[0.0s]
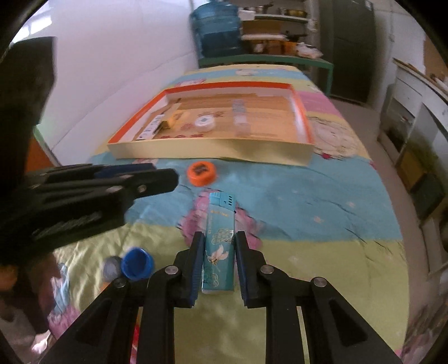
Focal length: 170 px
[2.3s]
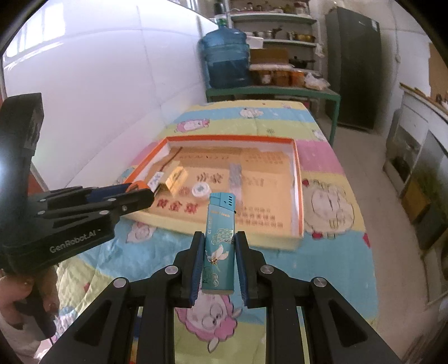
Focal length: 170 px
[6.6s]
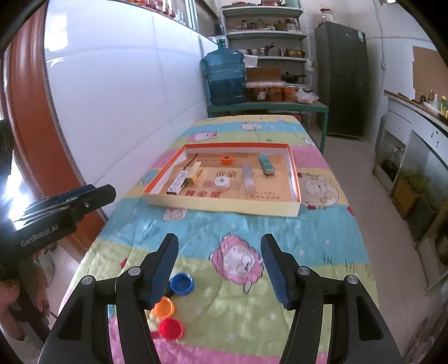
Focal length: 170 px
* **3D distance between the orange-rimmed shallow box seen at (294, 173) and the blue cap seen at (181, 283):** 284 mm
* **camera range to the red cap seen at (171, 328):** 155 mm
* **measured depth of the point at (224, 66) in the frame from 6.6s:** 885 mm
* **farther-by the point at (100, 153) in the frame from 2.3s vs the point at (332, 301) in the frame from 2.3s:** 269 mm
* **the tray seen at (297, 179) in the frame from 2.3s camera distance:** 249 mm
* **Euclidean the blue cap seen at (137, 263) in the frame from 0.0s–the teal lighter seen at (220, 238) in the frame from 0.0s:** 87 mm
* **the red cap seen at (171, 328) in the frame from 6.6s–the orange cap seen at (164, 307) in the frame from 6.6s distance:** 32 mm
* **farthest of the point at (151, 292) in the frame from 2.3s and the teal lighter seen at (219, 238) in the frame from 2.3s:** the teal lighter seen at (219, 238) in the frame from 2.3s
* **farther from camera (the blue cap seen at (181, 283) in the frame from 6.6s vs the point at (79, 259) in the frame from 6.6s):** the point at (79, 259) in the frame from 6.6s
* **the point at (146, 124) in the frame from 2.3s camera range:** 473 mm
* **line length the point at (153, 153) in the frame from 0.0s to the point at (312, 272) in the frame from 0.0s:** 236 mm
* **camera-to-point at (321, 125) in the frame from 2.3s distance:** 1578 mm
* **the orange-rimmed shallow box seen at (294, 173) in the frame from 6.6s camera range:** 325 mm
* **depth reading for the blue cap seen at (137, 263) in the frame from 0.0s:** 138 mm
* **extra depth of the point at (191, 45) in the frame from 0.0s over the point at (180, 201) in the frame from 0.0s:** 504 mm
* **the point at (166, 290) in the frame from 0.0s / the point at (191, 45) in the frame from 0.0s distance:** 1053 mm
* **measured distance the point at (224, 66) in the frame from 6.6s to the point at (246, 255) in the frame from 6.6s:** 1101 mm
